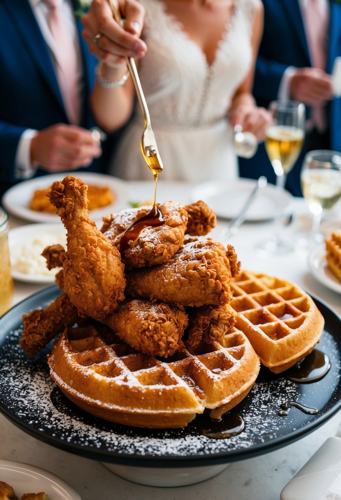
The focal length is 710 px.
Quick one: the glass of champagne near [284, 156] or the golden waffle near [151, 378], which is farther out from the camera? The glass of champagne, it's more distant.
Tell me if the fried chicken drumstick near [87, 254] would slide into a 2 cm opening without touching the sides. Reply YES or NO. NO
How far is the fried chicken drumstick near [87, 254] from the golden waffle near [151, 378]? roughly 12.5 cm
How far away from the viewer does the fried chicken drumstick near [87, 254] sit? 63.8 cm or so.
